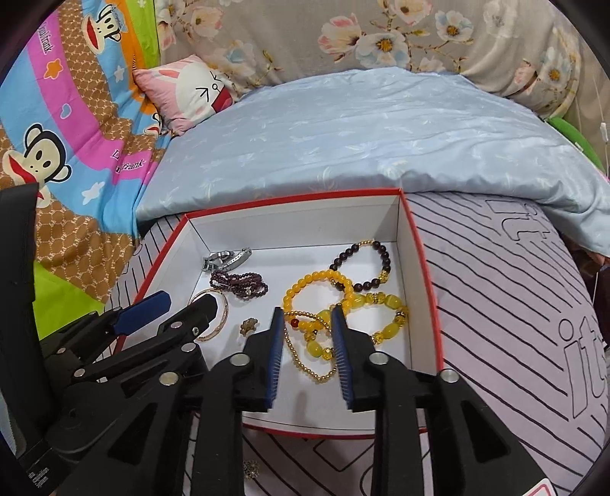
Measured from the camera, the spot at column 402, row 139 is 315 mm away.
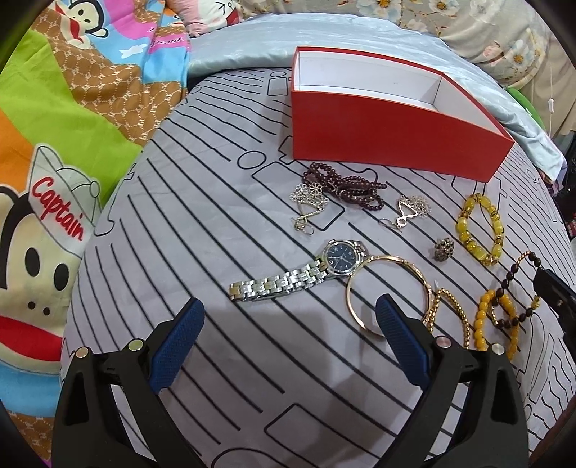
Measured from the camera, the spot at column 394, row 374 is 102 mm away.
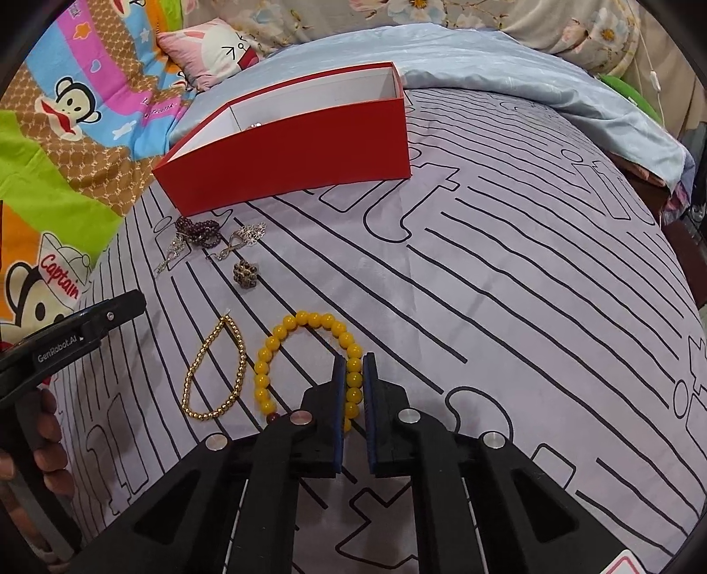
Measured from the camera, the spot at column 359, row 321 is 142 mm away.
